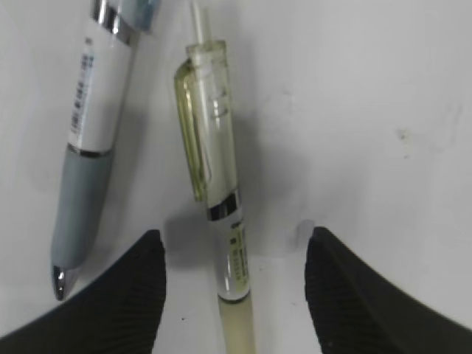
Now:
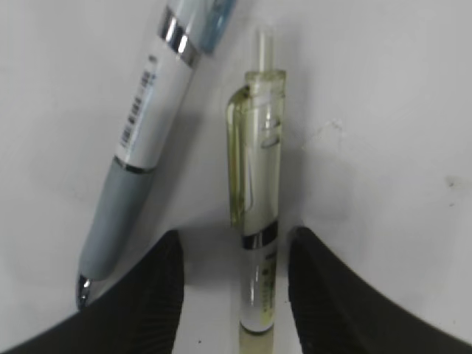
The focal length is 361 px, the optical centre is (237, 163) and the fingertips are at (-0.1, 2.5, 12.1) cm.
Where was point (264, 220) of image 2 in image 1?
[224, 189]
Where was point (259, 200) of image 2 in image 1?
[217, 170]
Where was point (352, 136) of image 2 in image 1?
[300, 100]
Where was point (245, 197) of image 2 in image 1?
[204, 170]
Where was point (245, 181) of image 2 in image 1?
[201, 154]
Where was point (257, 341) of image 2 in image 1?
[235, 309]
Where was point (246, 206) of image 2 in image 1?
[206, 178]
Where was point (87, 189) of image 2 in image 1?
[49, 182]
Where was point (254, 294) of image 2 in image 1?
[228, 267]
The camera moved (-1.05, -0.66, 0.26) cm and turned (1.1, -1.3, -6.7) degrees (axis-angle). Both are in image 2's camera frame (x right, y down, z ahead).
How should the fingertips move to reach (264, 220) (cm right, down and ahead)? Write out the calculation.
Same point in image 1: (224, 189)
Lens distortion: small
Without the rotation = (224, 189) rotated by (-1.1, 1.3, 6.7) degrees = (229, 195)
Disparity in x = 229 - 264 = -35 px
Pixels from centre = 229 - 237 = -8 px
Depth = (focal length * move right - pixels from centre * move ahead) / disparity = (361 * (-1.05) - (-8) * 0.26) / (-35) = (-379.05 - (-2.08)) / (-35) = -376.97 / (-35) = 10.8 cm
Right of the camera = (x - centre x) * depth / focal length = (264 - 237) * 10.8 / 361 = 0.8 cm
Down from the camera = (y - centre y) * depth / focal length = (220 - 163) * 10.8 / 361 = 1.7 cm
Offset = (right, down, depth) - fingertips = (0.8, 1.7, 10.8) - (-0.1, 2.5, 12.1) = (0.9, -0.8, -1.3) cm
Would the fingertips close on that exact spot? maybe
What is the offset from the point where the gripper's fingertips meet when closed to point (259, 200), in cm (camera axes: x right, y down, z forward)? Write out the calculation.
Same point in image 1: (217, 170)
Lens distortion: small
Without the rotation = (217, 170) rotated by (-1.1, 1.3, 6.7) degrees = (224, 175)
Disparity in x = 224 - 259 = -35 px
Pixels from centre = 224 - 237 = -13 px
Depth = (focal length * move right - pixels from centre * move ahead) / disparity = (361 * (-1.05) - (-13) * 0.26) / (-35) = (-379.05 - (-3.38)) / (-35) = -375.67 / (-35) = 10.7 cm
Right of the camera = (x - centre x) * depth / focal length = (259 - 237) * 10.7 / 361 = 0.7 cm
Down from the camera = (y - centre y) * depth / focal length = (200 - 163) * 10.7 / 361 = 1.1 cm
Offset = (right, down, depth) - fingertips = (0.7, 1.1, 10.7) - (-0.1, 2.5, 12.1) = (0.8, -1.4, -1.4) cm
Would the fingertips close on that exact spot? no
